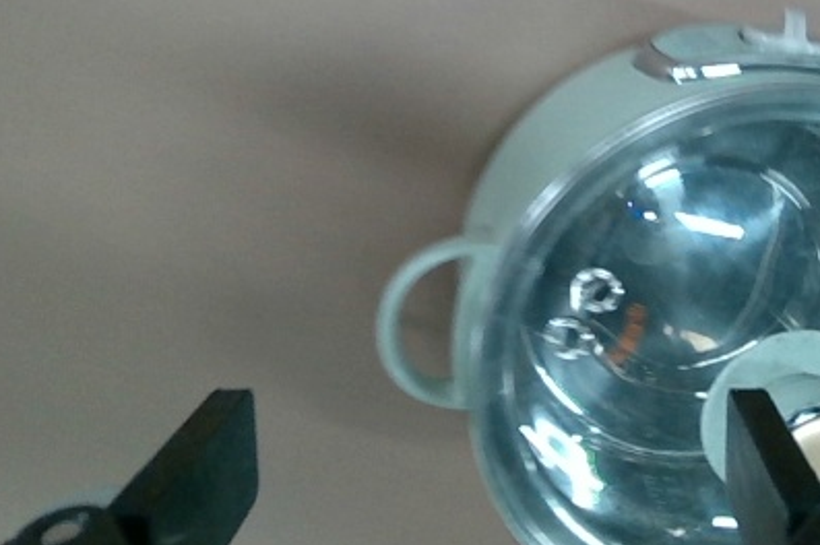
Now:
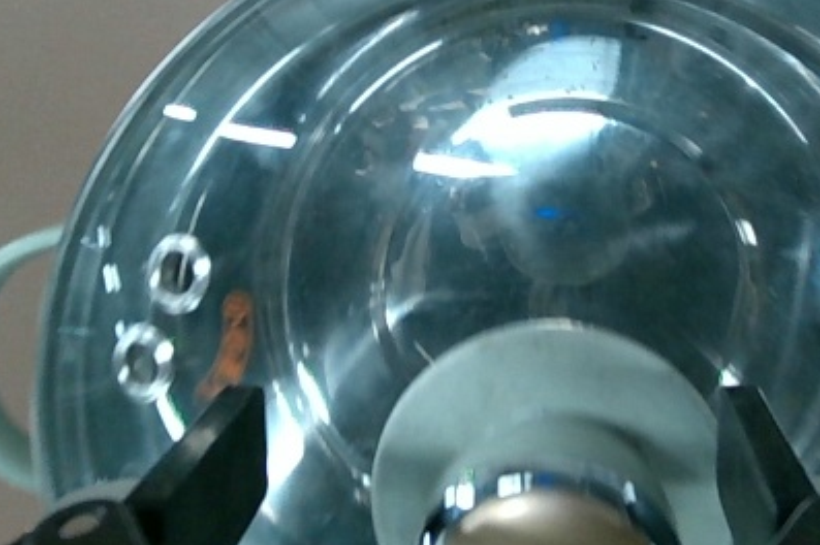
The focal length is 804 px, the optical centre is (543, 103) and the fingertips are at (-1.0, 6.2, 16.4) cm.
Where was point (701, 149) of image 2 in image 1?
[812, 207]
